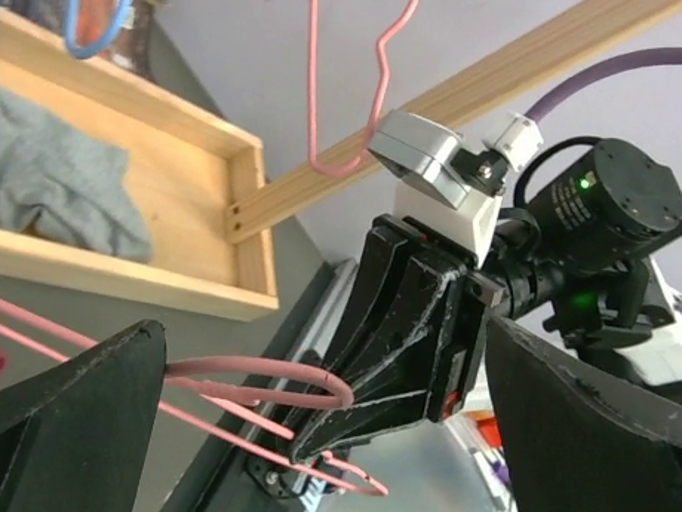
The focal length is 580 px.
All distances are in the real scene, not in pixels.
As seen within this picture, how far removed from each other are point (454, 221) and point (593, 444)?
20.2 centimetres

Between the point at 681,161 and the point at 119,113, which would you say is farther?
the point at 681,161

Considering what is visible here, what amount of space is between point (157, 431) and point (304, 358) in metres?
0.242

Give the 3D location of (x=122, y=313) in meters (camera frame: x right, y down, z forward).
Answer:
(-0.216, 0.057, 0.562)

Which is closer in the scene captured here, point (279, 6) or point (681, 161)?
point (681, 161)

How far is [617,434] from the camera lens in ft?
0.267

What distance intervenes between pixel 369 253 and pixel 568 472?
0.206 metres

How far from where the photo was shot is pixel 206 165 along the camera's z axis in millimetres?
729

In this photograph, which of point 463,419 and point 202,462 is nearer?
point 202,462

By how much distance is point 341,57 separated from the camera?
77.4 cm

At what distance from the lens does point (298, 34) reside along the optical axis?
77.7cm

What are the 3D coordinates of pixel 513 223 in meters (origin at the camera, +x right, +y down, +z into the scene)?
(0.100, -0.019, 0.341)

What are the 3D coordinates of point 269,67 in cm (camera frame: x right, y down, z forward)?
(-10.2, -26.6, 81.3)

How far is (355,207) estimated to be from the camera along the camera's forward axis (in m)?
0.882

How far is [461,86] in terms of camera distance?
546 mm

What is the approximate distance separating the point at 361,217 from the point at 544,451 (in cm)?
78.5

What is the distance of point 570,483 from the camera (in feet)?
0.321

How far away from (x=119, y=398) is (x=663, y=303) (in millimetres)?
352

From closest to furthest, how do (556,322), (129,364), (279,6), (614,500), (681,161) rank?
(614,500) → (129,364) → (556,322) → (681,161) → (279,6)

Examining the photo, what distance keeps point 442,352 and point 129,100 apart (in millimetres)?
494

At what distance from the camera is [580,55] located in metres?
0.484

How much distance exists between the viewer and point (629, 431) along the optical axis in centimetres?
7.9

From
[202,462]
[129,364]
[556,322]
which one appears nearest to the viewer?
[129,364]
